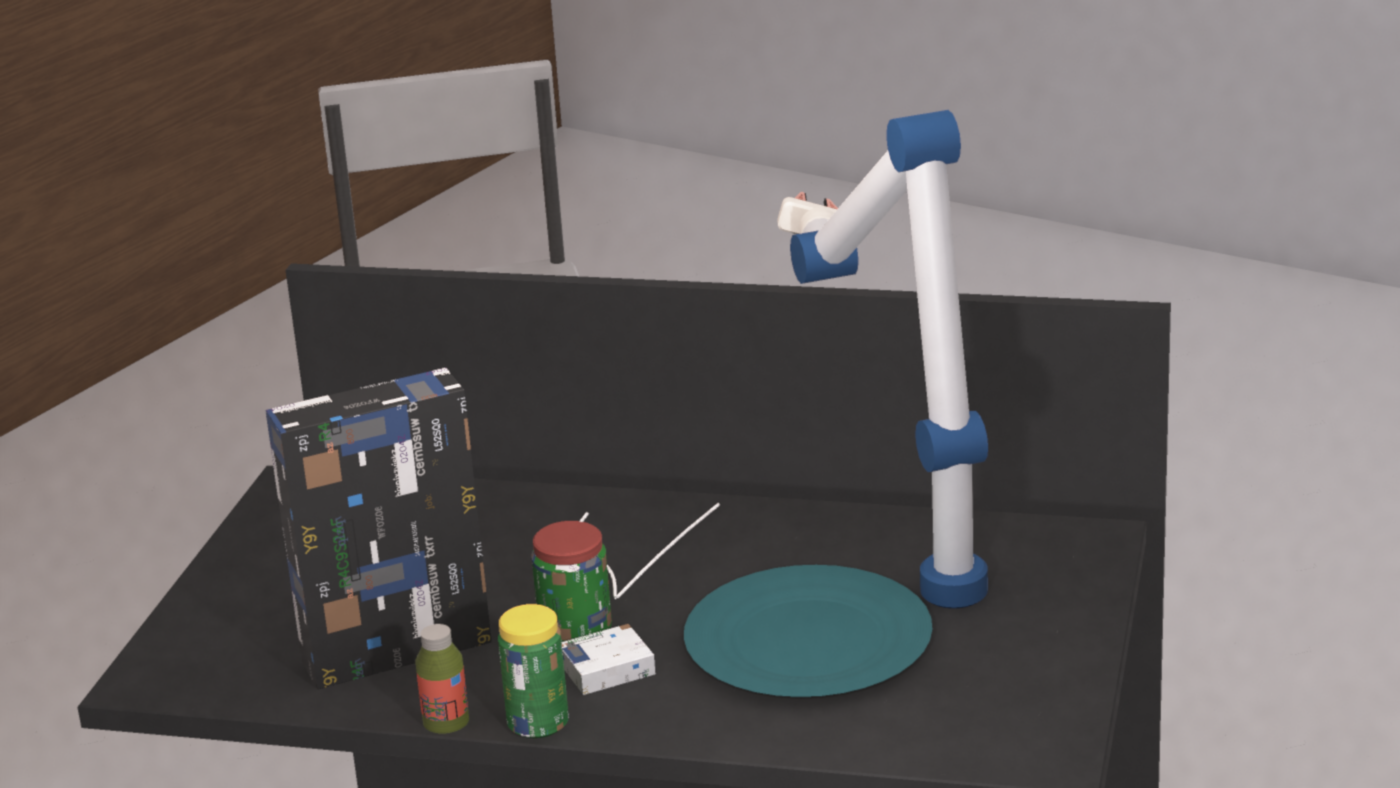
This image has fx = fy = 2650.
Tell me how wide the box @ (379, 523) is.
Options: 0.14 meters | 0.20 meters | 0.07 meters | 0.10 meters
0.20 meters

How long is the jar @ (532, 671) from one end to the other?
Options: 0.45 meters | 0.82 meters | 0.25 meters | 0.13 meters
0.13 meters

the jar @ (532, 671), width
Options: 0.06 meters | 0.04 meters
0.06 meters

